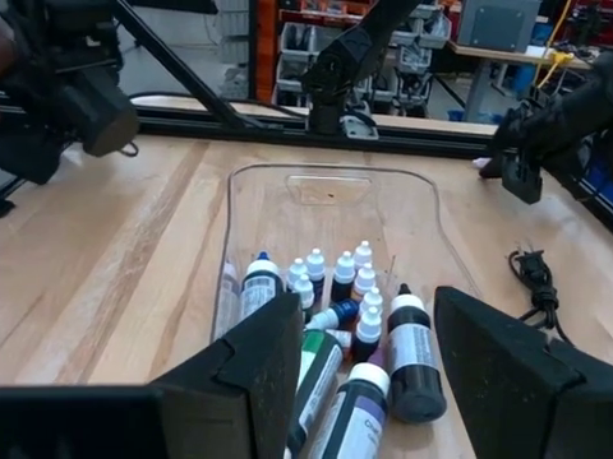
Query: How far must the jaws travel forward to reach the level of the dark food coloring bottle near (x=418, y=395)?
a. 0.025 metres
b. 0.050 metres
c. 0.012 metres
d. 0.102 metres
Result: d. 0.102 metres
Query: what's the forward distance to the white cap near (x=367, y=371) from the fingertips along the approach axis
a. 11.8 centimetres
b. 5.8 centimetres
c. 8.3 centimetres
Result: a. 11.8 centimetres
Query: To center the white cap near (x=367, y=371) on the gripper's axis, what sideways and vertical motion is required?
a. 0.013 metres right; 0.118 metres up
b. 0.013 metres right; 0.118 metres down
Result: b. 0.013 metres right; 0.118 metres down
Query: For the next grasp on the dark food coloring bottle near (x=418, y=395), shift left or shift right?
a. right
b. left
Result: a. right
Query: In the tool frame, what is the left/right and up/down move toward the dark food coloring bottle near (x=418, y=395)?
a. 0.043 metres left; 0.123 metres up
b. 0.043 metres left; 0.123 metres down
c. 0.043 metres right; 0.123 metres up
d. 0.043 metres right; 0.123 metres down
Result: d. 0.043 metres right; 0.123 metres down
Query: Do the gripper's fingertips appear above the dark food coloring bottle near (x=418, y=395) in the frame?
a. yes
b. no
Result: a. yes
